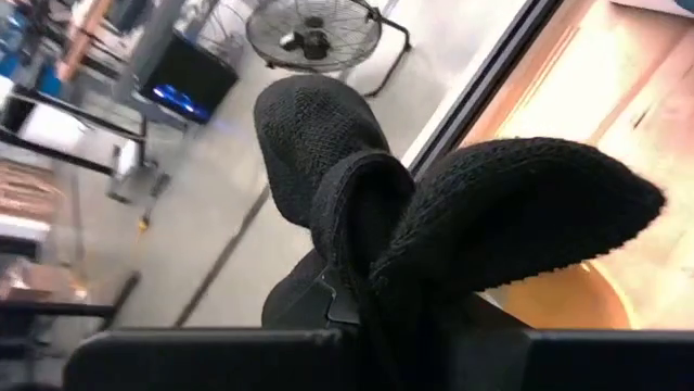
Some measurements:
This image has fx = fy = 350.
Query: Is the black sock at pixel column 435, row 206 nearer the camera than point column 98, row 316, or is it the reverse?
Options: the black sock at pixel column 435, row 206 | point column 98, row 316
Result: the black sock at pixel column 435, row 206
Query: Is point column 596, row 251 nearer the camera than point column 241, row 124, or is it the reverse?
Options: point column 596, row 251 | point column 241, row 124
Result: point column 596, row 251
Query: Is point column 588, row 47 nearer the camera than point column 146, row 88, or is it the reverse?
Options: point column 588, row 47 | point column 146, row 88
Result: point column 588, row 47
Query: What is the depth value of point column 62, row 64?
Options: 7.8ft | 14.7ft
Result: 7.8ft
